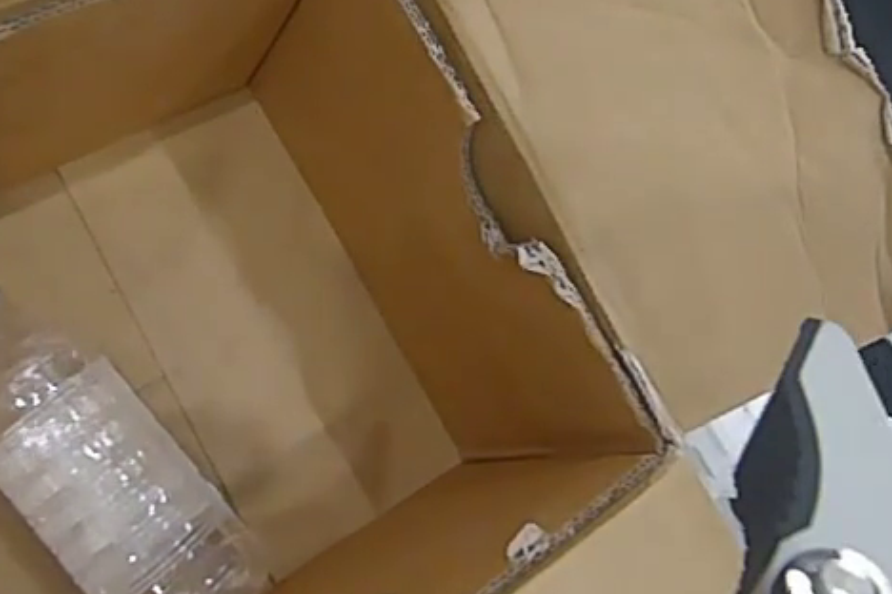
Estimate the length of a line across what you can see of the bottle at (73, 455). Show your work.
True size ≈ 6.5 cm
Edges: (14, 504), (140, 402)
Apparent size = √((140 − 14)² + (504 − 402)²) = 162 px
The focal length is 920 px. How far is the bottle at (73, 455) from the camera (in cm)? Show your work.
Depth = focal length × true size ÷ apparent size = 920 × 6.5 ÷ 162 = 36.9 cm
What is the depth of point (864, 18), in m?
0.981
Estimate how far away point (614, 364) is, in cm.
33.9
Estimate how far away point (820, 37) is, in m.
0.316
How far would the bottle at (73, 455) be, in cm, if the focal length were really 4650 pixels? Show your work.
Depth = focal length × true size ÷ apparent size = 4650 × 6.5 ÷ 162 = 186.6 cm
